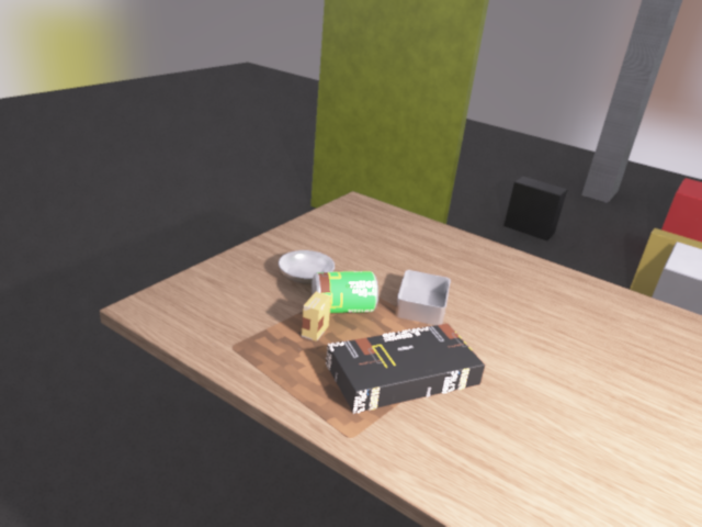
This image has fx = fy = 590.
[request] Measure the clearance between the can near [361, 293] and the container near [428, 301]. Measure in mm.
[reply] 40mm.
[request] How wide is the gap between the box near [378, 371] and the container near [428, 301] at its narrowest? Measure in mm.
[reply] 50mm.
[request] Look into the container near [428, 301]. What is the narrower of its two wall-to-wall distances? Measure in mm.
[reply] 84mm.
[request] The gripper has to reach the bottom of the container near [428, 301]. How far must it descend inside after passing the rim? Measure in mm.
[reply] 37mm.
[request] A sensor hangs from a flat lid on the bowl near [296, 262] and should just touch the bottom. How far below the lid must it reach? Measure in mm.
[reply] 22mm.
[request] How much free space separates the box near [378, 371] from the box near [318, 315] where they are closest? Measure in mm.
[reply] 62mm.
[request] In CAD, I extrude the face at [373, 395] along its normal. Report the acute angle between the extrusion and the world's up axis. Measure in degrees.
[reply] 90 degrees.
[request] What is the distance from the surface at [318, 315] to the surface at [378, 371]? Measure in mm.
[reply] 153mm.
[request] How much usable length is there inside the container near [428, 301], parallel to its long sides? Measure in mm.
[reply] 109mm.
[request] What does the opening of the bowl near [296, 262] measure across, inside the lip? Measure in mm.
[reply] 107mm.
